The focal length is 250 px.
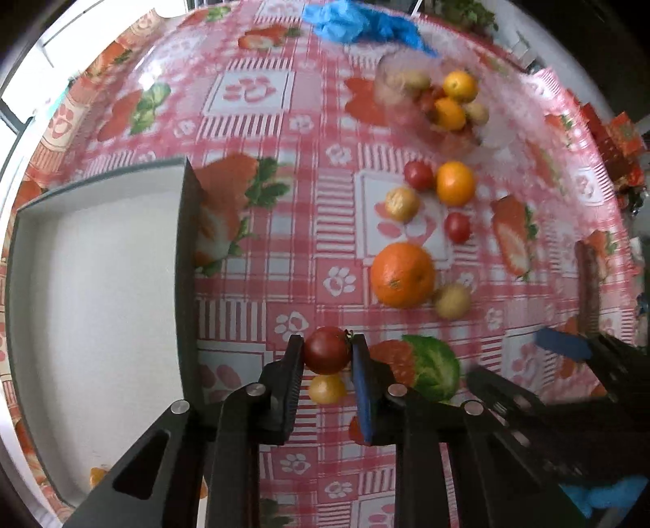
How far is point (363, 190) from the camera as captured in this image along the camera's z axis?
6.78 inches

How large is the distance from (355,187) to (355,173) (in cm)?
1.2

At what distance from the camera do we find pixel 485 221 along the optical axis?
18.7cm

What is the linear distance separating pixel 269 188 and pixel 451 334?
0.17m

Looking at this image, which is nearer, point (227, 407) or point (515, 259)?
point (227, 407)

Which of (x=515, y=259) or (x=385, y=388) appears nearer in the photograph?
(x=385, y=388)

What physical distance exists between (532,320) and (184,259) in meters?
0.29

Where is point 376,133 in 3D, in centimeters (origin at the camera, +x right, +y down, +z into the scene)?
(4.1, -12.2, 18.4)

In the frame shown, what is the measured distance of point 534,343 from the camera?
177 millimetres

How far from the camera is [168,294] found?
0.14 metres

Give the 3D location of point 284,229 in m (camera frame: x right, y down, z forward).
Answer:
(-0.028, -0.031, 0.159)

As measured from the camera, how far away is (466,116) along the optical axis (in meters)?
0.17

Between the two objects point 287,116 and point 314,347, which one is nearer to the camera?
point 314,347

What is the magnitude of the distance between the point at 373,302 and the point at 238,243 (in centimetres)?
9.5

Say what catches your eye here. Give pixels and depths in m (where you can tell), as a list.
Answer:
- red tomato [327, 353]: 0.116 m
- tray [94, 309]

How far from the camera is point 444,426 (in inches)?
2.45

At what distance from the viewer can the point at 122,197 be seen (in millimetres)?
137

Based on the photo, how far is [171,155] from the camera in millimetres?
154
